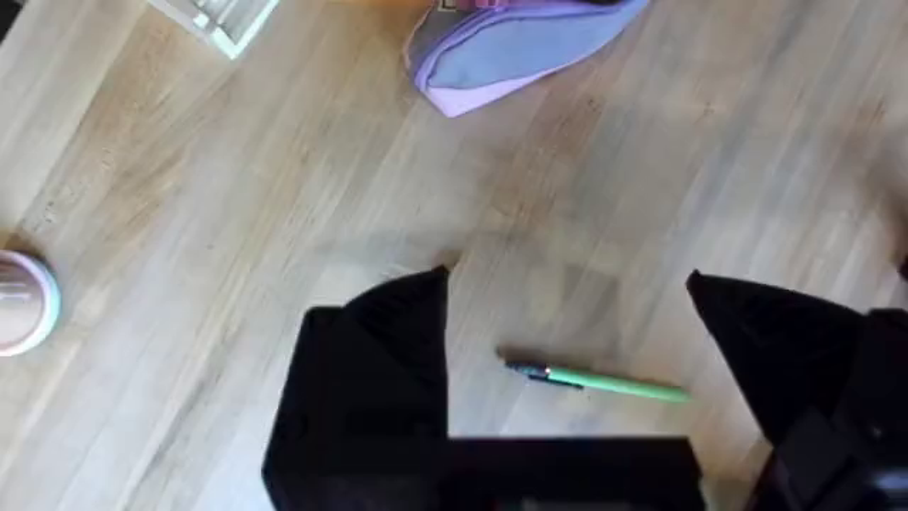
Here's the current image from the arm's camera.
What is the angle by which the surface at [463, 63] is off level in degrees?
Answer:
72
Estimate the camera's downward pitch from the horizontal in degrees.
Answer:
86
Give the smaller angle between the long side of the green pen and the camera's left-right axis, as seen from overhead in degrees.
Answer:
10
